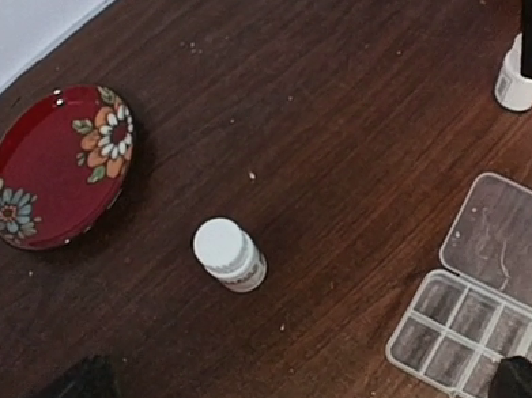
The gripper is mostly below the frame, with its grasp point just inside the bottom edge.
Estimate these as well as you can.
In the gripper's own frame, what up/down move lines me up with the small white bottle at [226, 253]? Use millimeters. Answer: 66 mm down
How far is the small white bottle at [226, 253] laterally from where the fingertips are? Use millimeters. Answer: 44 mm to the left
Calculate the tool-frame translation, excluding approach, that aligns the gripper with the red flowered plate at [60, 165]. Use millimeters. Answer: 211 mm to the left / 70 mm down
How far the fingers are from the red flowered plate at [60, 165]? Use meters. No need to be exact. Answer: 0.34 m
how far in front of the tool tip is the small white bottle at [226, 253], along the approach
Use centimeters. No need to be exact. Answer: 14 cm
